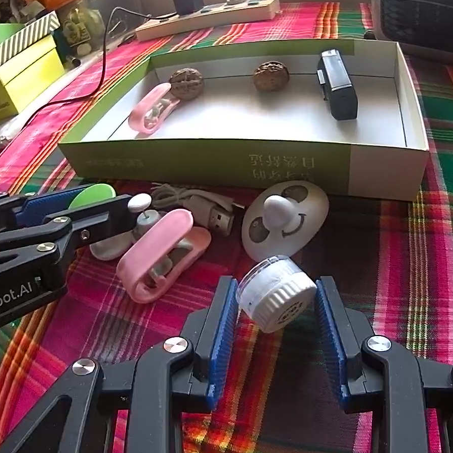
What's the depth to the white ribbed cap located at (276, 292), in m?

The depth is 0.104 m.

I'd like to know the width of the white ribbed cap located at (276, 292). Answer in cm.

2.6 cm, roughly.

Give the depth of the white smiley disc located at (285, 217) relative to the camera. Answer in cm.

13.1 cm or so.

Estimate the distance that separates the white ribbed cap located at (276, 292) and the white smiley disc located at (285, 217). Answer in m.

My estimate is 0.037 m.

